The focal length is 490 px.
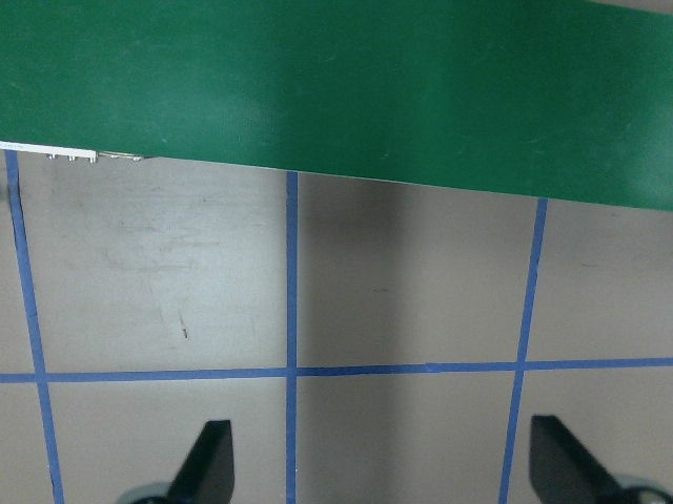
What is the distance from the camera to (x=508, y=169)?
1.277 ft

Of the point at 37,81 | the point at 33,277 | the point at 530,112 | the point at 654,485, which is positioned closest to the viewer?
the point at 37,81

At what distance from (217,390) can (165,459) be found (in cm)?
9.7

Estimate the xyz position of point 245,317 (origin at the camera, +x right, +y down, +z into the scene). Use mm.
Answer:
(-93, 65, 476)

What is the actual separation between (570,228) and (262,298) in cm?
31.2

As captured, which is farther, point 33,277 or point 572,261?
point 572,261

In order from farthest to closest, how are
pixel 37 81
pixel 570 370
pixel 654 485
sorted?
pixel 654 485
pixel 570 370
pixel 37 81

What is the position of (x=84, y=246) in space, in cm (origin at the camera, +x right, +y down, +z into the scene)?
(-23.4, -0.5, 44.4)

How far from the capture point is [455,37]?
1.193ft

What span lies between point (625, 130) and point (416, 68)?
17.9 cm

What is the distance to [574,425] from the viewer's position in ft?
1.78

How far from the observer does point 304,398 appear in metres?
0.50

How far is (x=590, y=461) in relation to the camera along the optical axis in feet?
0.38

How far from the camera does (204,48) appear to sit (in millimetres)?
344

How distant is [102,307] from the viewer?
18.10 inches

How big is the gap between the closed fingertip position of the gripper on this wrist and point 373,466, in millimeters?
412

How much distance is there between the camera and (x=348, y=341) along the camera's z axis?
492mm

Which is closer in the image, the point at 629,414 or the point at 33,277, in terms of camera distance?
the point at 33,277

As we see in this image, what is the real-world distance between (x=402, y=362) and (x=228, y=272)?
199 mm

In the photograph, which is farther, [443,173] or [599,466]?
[443,173]

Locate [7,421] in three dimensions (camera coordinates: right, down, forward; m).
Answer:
(-0.330, 0.169, 0.479)

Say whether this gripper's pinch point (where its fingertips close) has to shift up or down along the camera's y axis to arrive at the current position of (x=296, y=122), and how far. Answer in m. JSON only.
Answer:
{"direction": "up", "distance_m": 0.155}

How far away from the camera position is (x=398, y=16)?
1.167 feet

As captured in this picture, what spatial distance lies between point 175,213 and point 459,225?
0.878 ft

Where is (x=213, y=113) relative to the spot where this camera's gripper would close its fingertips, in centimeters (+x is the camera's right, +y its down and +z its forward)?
(-10.4, -15.9, 19.3)

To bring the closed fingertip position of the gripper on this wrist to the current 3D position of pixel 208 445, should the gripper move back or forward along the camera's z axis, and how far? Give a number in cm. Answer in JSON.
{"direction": "back", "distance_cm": 3.2}

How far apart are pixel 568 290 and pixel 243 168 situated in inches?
13.69
